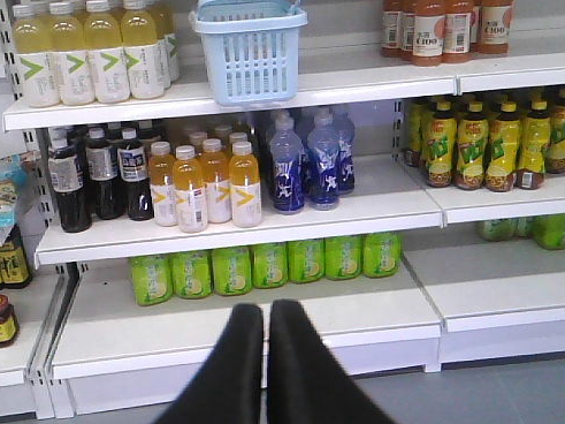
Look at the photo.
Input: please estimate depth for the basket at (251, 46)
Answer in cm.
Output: 97.7
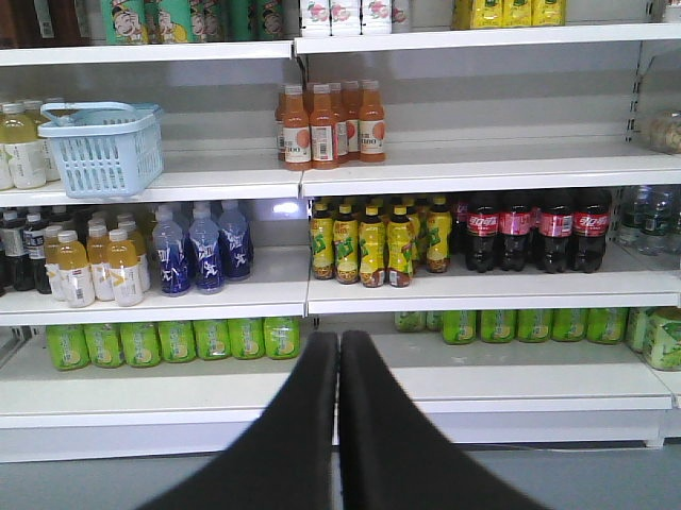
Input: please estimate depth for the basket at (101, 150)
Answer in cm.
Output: 105.6
